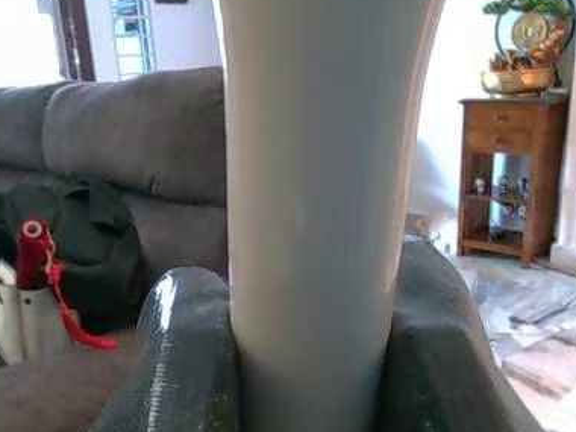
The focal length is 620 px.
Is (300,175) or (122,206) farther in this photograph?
(122,206)

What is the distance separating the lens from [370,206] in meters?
0.068

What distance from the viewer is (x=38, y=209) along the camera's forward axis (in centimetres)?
93.6

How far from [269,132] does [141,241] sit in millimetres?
892

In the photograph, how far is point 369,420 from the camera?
0.259ft

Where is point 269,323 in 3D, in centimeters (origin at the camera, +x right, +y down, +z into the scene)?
(-0.2, 1.3, 7.2)

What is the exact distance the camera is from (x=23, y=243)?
2.537 ft

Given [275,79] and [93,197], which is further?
[93,197]

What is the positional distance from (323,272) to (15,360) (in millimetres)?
963

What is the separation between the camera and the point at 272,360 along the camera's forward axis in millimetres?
74

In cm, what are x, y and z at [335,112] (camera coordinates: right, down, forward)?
(0.5, -1.0, 6.3)

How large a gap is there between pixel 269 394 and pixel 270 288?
15 mm

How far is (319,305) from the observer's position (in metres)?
0.070

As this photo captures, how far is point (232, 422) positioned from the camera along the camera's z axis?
0.206 ft

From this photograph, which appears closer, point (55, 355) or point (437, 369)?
point (437, 369)

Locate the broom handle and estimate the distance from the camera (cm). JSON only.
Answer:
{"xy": [308, 284], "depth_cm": 6.9}

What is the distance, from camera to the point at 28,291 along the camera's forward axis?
88.9 cm
